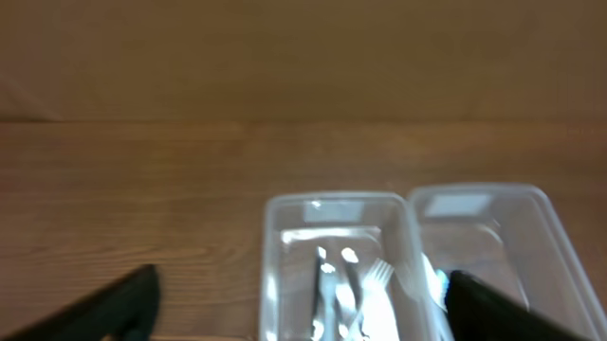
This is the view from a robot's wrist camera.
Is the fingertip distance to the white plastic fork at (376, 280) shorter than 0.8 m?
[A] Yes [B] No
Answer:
A
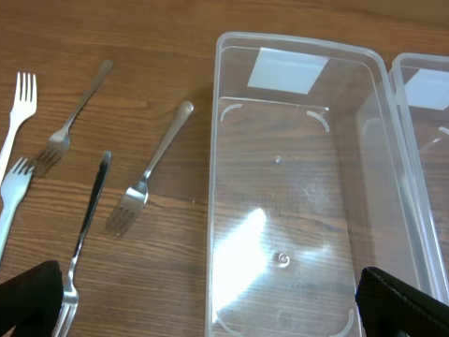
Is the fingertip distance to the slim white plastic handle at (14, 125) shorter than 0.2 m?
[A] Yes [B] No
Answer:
B
